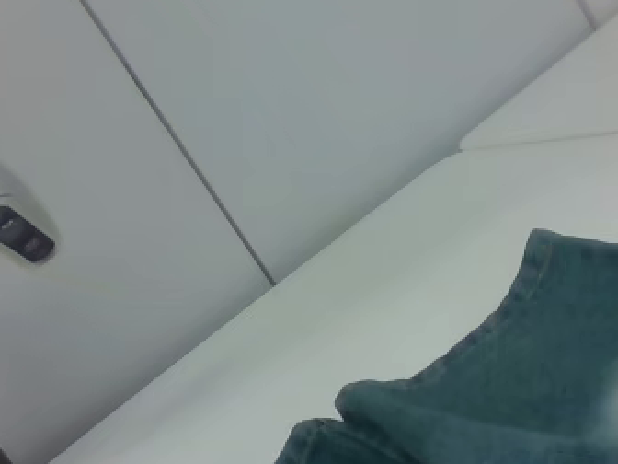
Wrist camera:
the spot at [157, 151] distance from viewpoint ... 90.4 cm
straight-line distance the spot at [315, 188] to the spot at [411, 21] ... 17.1 cm
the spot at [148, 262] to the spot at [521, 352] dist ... 42.2 cm
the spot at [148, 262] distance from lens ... 90.6 cm
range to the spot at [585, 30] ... 105.7 cm
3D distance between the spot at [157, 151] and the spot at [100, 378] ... 19.0 cm
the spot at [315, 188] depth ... 96.4 cm
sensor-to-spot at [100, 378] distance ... 89.4 cm
